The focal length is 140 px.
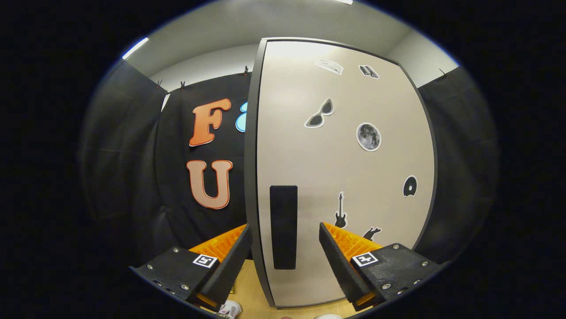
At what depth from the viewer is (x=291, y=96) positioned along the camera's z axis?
20.1 cm

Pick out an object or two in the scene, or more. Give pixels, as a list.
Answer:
- door handle (283,227)

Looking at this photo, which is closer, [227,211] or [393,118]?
[393,118]

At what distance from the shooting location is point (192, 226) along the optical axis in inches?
26.32

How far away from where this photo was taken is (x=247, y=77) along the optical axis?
0.697 meters

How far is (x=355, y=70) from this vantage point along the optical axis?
0.639ft

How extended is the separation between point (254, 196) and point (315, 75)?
24.5cm

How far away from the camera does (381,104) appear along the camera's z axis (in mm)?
191

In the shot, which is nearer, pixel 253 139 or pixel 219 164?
pixel 253 139

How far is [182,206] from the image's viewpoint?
2.180 feet

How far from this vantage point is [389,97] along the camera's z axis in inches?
7.52

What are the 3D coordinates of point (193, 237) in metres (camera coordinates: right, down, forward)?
(-0.585, 0.518, 0.655)

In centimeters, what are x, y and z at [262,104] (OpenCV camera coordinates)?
(-3.8, -10.8, 20.4)

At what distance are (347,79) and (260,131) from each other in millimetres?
187

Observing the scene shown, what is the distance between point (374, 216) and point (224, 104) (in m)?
0.846

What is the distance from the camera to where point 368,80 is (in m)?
0.193

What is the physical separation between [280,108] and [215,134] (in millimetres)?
607
